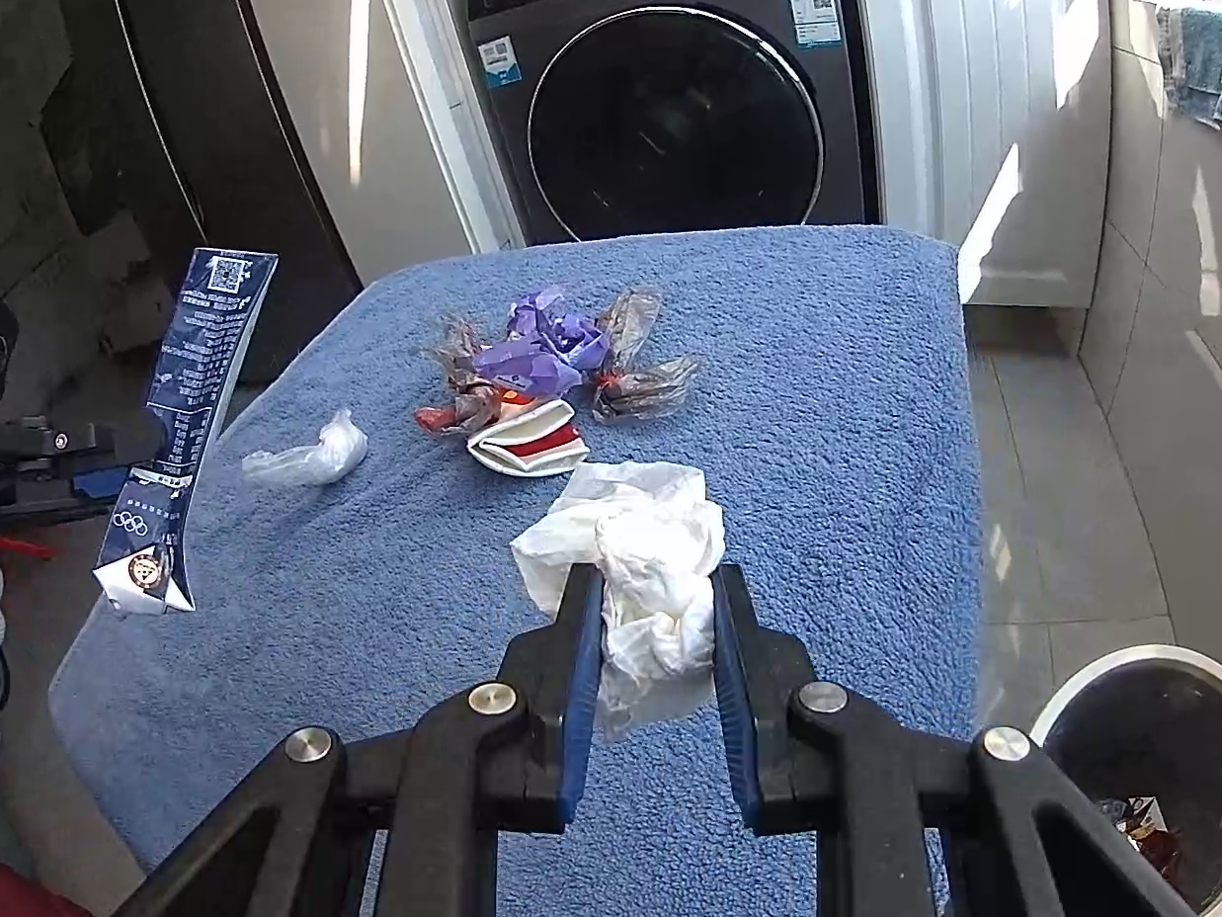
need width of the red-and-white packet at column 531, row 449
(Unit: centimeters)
3.6
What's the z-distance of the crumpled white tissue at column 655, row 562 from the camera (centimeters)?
11.0
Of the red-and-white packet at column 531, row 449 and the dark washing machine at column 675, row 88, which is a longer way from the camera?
dark washing machine
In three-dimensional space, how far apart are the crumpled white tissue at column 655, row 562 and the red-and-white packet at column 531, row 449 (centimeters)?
23.4
